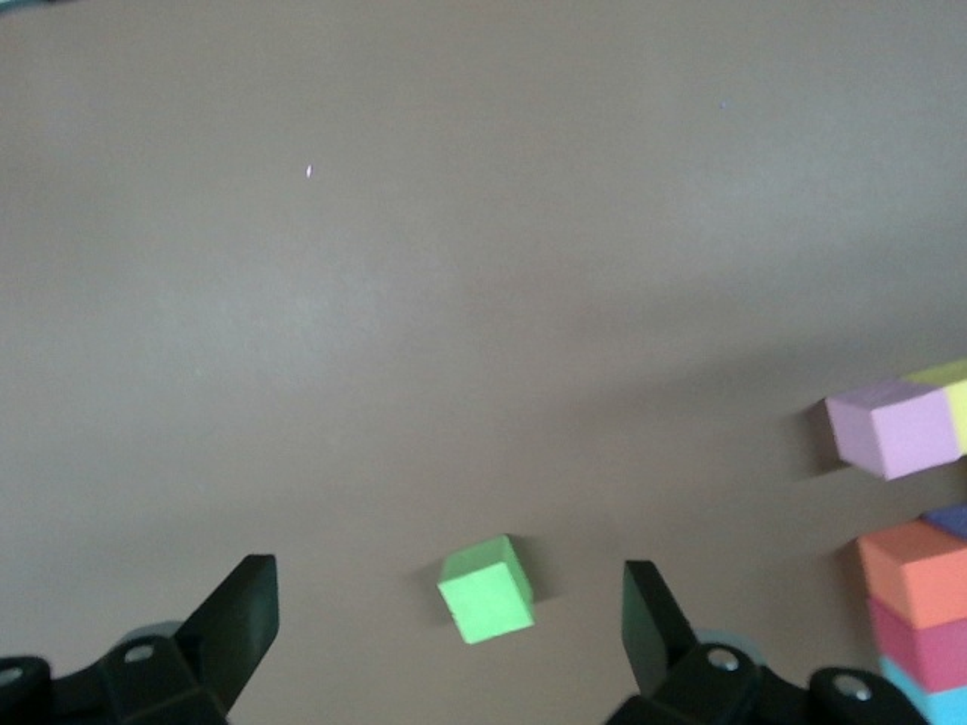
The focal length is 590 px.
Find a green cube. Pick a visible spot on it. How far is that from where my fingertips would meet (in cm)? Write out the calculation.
Where the fingertips would meet: pixel (451, 590), depth ≈ 16.4 cm
Green cube: pixel (485, 588), depth ≈ 48.5 cm
Forward = object depth - fingertip depth = 48.5 - 16.4 = 32.1 cm
Right of the fingertips ≈ 0.8 cm
Down from the fingertips ≈ 12.0 cm
Straight-line distance = √(forward² + right² + down²) = √(32.1² + 0.8² + 12.0²) = 34.3 cm
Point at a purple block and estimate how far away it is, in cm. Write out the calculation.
Pixel: (892, 423)
Edges: (881, 382), (906, 474)
Size in the image = √((906 - 881)² + (474 - 382)²) = 95 px
True size ≈ 8.1 cm
Depth = focal length · true size / size in the image = 590 · 8.1 / 95 = 50.3 cm
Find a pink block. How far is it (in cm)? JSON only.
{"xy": [931, 653], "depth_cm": 48.6}
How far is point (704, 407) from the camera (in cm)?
52.5
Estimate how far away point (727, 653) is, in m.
0.10
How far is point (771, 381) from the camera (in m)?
0.52
